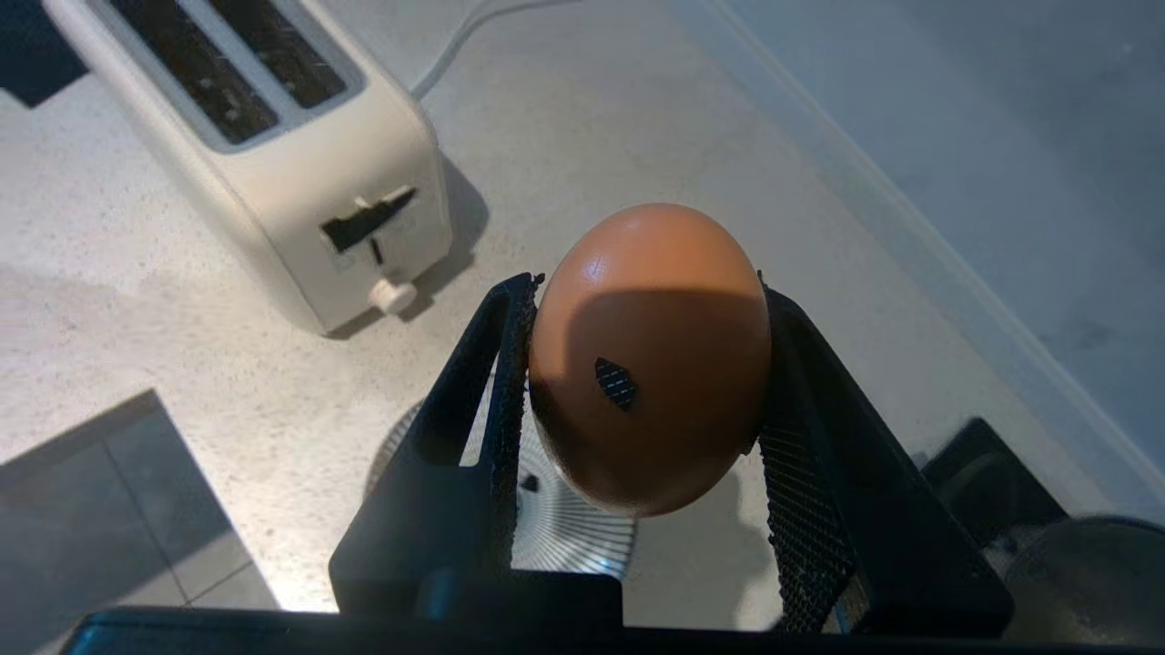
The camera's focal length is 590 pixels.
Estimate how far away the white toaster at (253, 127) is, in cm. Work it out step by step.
True size ≈ 12.3 cm
Opposite edges: (181, 188), (356, 43)
Size in the image = √((356 − 181)² + (188 − 43)²) = 227 px
Depth = focal length × true size / size in the image = 590 × 12.3 / 227 = 32.0 cm
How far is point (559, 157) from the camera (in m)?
0.528
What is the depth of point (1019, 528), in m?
0.470
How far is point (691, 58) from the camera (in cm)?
59.9
